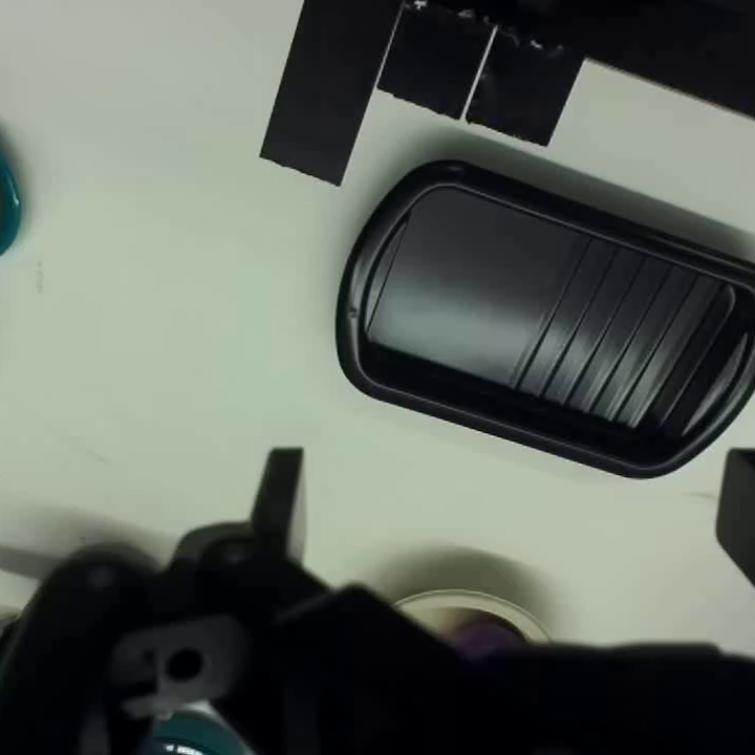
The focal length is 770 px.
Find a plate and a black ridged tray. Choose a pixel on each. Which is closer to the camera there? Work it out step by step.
Plate: at (433, 605), depth ≈ 56.9 cm
Black ridged tray: at (560, 314), depth ≈ 47.8 cm
Depths: 47.8 < 56.9
Closer: black ridged tray
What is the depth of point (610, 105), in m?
0.43
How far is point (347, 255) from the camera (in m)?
0.48
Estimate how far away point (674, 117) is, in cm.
43.0
